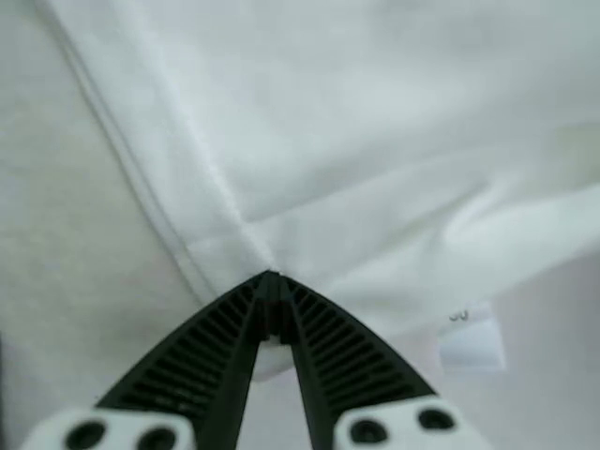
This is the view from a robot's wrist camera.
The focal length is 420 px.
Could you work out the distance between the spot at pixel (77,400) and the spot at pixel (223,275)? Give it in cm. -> About 6.7 centimetres
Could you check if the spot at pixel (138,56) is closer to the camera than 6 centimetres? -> Nope
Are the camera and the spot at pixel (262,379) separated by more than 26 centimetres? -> Nope
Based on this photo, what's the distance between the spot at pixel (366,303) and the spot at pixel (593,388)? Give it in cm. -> About 7.1 centimetres
